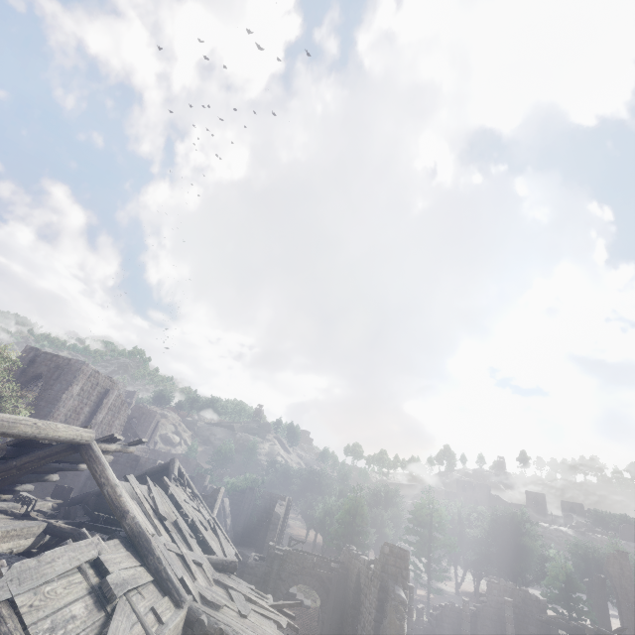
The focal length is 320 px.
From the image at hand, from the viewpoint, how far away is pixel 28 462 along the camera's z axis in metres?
8.81

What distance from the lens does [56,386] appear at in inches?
1057

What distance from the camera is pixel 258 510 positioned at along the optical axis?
130 feet

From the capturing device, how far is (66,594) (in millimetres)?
5258

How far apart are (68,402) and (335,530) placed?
90.3 feet

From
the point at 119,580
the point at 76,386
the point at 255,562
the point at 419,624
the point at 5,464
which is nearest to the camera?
the point at 119,580

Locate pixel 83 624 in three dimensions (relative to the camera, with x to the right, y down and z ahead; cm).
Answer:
(-378, 496, 513)

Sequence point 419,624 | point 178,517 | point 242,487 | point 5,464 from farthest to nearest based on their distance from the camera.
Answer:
1. point 242,487
2. point 419,624
3. point 178,517
4. point 5,464

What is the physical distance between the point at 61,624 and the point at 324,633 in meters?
20.9

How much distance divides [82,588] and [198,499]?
12.2m

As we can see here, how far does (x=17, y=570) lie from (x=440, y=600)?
5690 centimetres

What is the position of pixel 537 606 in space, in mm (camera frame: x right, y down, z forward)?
(18505, 24353, 26734)

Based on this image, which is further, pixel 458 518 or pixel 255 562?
pixel 458 518

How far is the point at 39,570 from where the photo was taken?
5.04 m

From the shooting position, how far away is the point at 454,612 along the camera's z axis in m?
25.9

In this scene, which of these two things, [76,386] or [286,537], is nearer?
[76,386]

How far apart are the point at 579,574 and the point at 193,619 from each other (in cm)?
6578

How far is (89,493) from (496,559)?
2052 inches

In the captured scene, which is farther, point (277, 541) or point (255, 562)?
point (277, 541)

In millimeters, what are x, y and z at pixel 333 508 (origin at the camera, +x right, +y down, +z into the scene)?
(2709, 31601, 52531)

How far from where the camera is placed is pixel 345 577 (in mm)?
21406

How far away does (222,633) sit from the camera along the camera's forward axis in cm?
796

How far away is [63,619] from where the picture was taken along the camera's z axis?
16.0 ft
